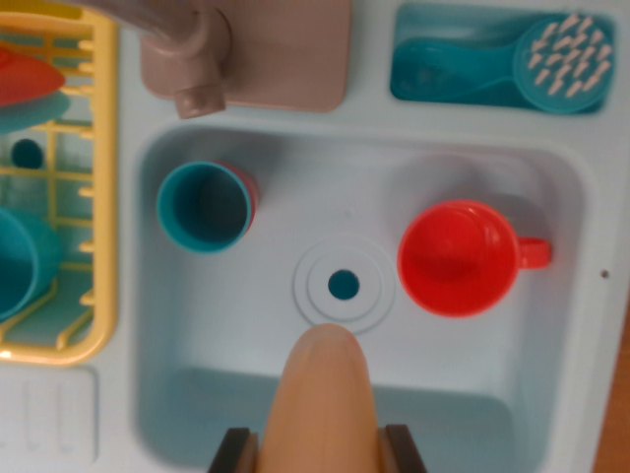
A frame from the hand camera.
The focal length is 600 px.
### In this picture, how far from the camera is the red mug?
330 mm.

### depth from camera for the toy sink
334 mm.

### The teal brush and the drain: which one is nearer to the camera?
The teal brush.

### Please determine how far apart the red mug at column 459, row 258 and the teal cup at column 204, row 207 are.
141 mm.

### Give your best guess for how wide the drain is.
18 mm.

